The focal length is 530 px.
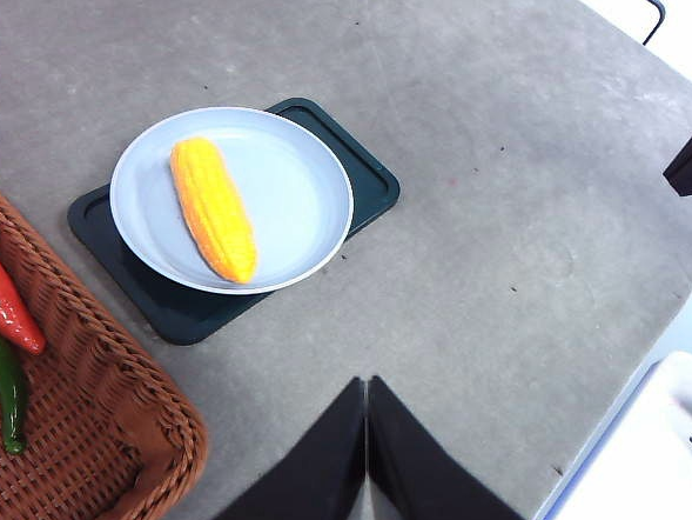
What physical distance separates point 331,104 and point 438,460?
0.56 meters

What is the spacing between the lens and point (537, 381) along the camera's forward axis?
0.47m

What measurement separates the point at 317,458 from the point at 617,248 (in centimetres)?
57.3

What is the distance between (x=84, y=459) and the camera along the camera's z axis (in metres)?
0.35

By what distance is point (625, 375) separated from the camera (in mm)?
485

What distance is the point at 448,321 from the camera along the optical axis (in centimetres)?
47.9

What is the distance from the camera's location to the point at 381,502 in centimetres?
10.0

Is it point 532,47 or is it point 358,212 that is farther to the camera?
point 532,47

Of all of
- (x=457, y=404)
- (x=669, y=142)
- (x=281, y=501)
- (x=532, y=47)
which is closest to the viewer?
(x=281, y=501)

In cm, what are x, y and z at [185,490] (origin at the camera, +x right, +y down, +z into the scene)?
(-9.3, 13.3, 31.2)

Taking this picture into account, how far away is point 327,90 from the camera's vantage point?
2.011 feet

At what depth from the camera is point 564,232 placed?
56.9cm

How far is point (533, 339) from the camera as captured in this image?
48.8 centimetres

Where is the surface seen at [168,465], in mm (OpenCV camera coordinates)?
(-107, 124, 328)

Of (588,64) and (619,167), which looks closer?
(619,167)

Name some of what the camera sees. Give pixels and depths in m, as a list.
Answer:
- red pepper (5, 305): 0.370 m
- flat black tray (148, 293): 0.431 m
- blue plate (294, 202): 0.509 m
- orange-yellow corn (214, 207): 0.449 m
- brown wicker basket (89, 427): 0.364 m

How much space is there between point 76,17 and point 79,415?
44.5 cm

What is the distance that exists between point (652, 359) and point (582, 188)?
0.21 m
